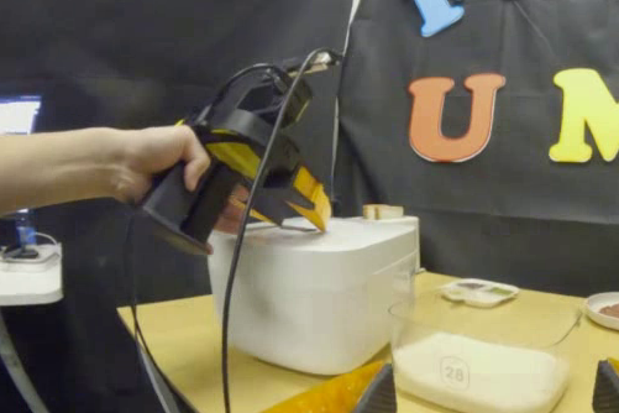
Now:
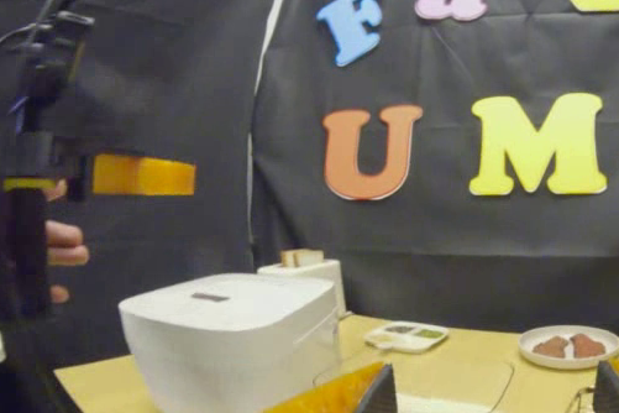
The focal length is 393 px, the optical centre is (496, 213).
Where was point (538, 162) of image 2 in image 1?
[616, 133]
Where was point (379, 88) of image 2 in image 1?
[464, 57]
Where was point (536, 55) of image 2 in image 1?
[617, 31]
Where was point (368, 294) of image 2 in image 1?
[443, 252]
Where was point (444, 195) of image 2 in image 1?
[523, 161]
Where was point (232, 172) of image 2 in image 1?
[318, 132]
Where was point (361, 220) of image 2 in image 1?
[442, 181]
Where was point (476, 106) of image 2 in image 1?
[558, 77]
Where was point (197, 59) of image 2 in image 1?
[282, 27]
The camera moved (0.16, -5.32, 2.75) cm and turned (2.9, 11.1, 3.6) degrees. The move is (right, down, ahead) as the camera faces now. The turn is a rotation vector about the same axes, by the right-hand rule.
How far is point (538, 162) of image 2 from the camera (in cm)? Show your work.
Same point in image 1: (616, 133)
Lens distortion: too large to triangulate
Estimated depth ≈ 102.7 cm
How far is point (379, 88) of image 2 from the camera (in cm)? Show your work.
Same point in image 1: (464, 57)
Lens distortion: too large to triangulate
Estimated depth ≈ 113.0 cm
